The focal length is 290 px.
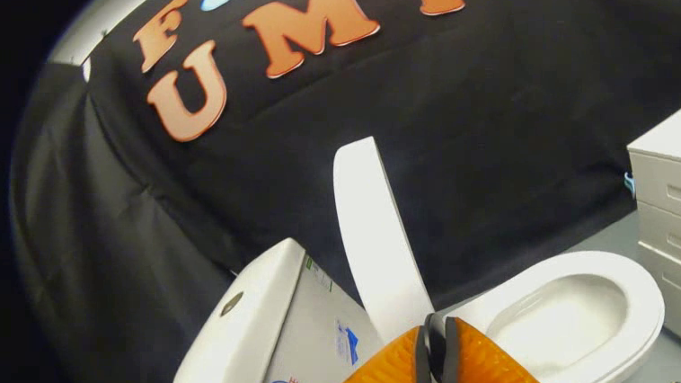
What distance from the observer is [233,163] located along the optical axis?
970mm

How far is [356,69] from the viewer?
84.0cm

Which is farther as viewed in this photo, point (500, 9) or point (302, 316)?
point (500, 9)

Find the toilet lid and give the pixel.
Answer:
[374, 228]

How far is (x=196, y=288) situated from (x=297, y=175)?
59.3 centimetres

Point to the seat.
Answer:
(643, 326)

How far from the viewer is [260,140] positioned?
0.936m

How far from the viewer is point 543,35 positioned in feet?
2.417

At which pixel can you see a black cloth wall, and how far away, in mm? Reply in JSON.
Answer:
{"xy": [535, 102], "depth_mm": 799}

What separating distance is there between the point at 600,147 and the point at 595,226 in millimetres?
377

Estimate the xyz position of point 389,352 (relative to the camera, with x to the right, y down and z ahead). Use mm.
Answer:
(16, 79, 108)

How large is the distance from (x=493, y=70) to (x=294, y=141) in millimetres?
694

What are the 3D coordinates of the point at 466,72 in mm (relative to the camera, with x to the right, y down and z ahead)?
(369, -448, 809)

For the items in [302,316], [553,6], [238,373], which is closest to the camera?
[238,373]

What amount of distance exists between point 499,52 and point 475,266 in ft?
2.989

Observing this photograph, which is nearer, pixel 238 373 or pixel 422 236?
pixel 238 373

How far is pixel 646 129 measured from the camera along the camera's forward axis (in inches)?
27.77

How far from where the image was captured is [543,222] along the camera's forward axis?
0.904 meters

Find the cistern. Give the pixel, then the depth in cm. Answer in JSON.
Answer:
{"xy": [257, 326], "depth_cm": 27.0}

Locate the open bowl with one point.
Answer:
[562,323]

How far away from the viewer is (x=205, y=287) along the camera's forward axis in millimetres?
950

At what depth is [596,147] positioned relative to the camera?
79.4cm
